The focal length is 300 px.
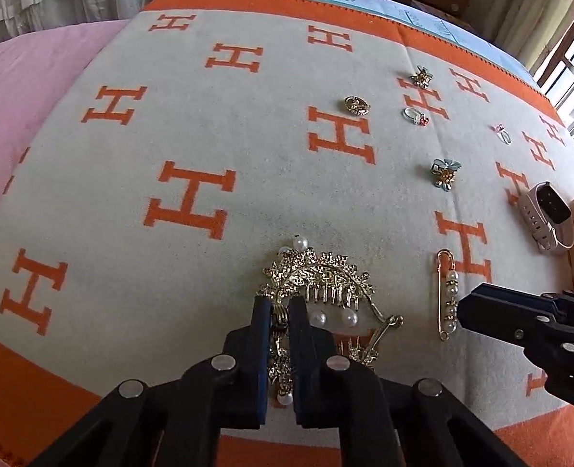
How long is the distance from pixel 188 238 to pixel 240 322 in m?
0.052

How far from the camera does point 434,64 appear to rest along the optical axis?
0.274 metres

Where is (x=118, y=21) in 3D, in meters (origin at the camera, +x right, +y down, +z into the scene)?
(-0.382, -0.492, 0.470)

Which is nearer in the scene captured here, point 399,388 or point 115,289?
point 399,388

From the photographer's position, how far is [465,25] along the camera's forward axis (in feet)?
2.248

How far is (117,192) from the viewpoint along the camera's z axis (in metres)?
0.156

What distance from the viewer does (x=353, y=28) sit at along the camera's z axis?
0.281m

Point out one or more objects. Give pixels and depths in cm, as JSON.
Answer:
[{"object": "gold hair comb", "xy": [319, 285], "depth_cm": 14.7}]

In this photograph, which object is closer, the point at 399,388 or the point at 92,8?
the point at 399,388

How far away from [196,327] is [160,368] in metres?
0.027

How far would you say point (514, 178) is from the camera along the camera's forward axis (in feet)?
0.692

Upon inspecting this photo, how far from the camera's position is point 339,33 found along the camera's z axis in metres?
0.270

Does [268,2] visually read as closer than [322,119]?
No

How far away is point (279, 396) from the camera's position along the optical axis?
0.121 meters

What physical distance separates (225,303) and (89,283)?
0.076m

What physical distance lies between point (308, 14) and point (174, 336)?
35.6cm

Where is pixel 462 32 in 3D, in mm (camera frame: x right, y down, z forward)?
(322, -360, 373)

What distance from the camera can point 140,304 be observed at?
0.132m
